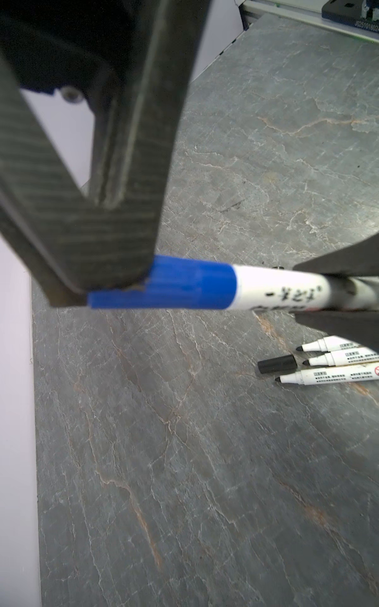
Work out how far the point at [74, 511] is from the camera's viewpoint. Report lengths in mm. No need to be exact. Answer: 289
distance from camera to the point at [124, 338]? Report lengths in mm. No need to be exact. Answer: 335
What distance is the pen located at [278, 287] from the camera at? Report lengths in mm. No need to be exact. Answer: 61
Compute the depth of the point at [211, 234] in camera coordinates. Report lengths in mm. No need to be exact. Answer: 314
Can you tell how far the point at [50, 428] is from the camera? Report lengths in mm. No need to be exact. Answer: 356
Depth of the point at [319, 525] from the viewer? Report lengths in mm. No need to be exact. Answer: 178
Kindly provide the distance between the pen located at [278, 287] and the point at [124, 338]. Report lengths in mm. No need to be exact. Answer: 304
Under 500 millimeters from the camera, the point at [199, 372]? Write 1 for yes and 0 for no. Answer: 1
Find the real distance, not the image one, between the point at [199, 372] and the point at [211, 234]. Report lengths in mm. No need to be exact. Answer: 193
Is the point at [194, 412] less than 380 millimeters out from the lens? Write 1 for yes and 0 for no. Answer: 1
